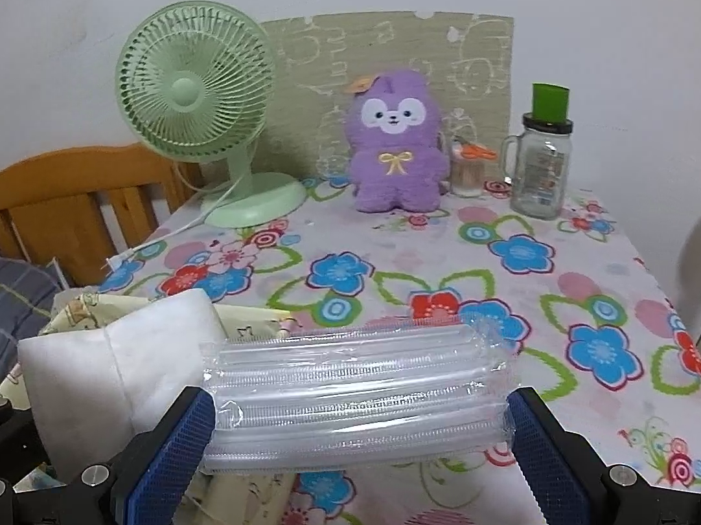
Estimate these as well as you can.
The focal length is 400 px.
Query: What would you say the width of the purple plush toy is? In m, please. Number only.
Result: 0.122
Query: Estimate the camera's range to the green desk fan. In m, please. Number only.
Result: 0.386
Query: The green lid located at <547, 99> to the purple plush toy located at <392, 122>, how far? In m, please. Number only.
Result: 0.215
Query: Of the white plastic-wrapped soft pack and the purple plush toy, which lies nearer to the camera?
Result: white plastic-wrapped soft pack
